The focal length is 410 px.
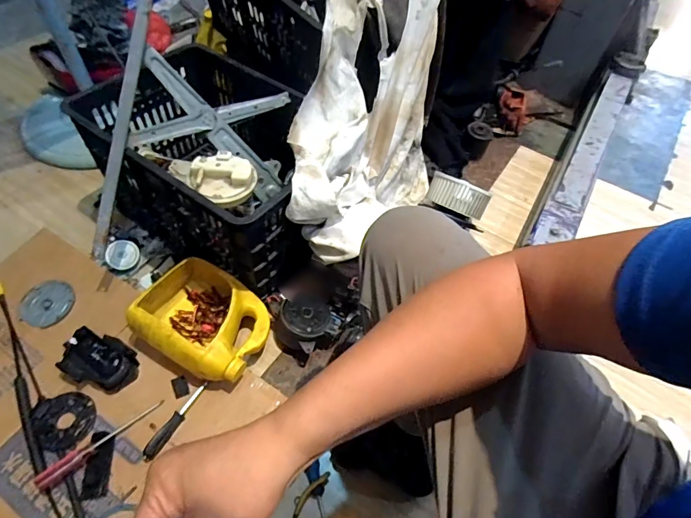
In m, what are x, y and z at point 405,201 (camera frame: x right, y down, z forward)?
(0.161, -0.153, 1.097)

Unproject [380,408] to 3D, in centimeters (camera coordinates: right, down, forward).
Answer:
(2.5, 10.6, 29.3)

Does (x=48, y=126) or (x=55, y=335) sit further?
(x=48, y=126)

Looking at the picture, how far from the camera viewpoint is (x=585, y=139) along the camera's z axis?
3.648 ft

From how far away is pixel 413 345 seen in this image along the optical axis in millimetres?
303

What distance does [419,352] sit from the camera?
302 millimetres

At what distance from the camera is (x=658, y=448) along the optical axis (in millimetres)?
370

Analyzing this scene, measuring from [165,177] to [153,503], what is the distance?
566 mm

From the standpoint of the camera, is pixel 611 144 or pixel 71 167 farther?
pixel 611 144

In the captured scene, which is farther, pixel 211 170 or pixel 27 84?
pixel 27 84

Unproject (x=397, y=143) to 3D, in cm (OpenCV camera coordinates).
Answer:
(11.8, -26.5, 94.8)

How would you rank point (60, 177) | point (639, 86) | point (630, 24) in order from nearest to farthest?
1. point (60, 177)
2. point (630, 24)
3. point (639, 86)

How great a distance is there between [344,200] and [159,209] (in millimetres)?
390

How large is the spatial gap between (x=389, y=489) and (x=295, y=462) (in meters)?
0.50

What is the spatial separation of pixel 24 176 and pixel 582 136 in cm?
148.4

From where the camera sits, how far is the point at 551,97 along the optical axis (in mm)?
1422

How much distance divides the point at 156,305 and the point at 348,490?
0.48 metres

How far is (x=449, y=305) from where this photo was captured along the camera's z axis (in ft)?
1.03

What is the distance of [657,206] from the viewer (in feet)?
3.96

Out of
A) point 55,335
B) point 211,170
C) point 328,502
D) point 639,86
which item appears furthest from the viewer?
point 639,86

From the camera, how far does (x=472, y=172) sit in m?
1.22

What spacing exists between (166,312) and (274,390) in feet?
0.91

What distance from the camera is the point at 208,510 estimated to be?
24.9 centimetres
